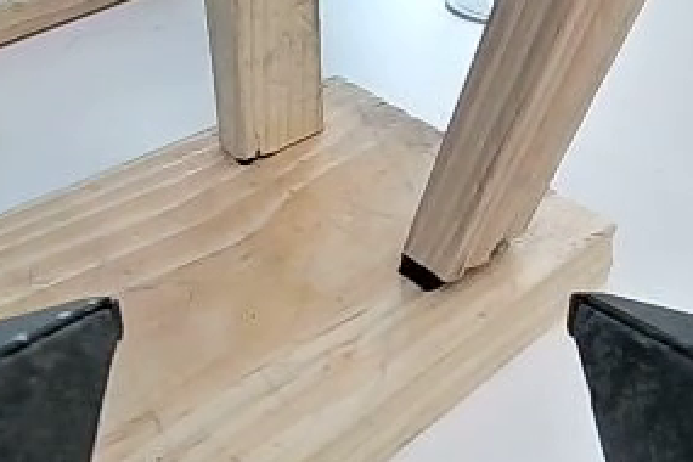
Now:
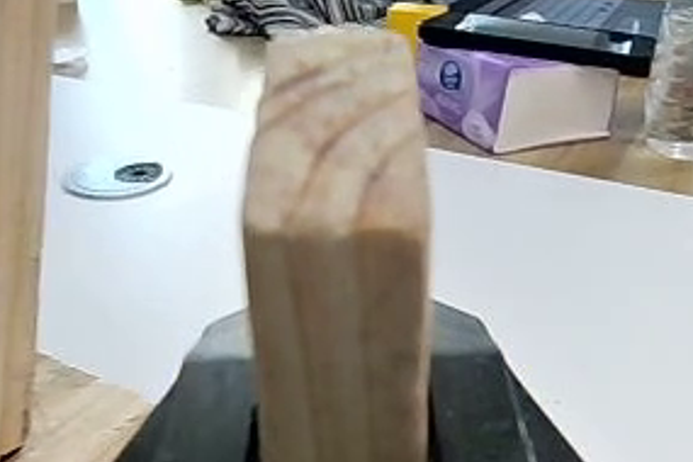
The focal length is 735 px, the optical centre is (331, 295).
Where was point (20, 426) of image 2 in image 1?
[526, 221]
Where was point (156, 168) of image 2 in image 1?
out of view
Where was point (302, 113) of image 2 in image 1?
moved
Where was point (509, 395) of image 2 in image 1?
on the gripper
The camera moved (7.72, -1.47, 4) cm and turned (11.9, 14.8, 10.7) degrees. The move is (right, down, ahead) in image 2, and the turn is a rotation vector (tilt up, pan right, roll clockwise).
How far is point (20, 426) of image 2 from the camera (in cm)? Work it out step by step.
Match in image 1: (526, 221)
Lens distortion: small
With the camera's turn undone = (526, 221) rotated by (-11.9, -14.8, -10.7) degrees = (330, 358)
Disparity in x = 330 - 20 = 310 px
Pixels from centre = 330 - 331 = -1 px
Depth = (focal length * move right - pixels from centre * move ahead) / disparity = (735 * 7.72 - (-1) * 4) / 310 = (5674.2 - (-4)) / 310 = 5678.2 / 310 = 18.3 cm
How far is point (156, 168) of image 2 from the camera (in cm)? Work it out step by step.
Match in image 1: out of view, so can't triangulate
Depth by eye: about 41.6 cm
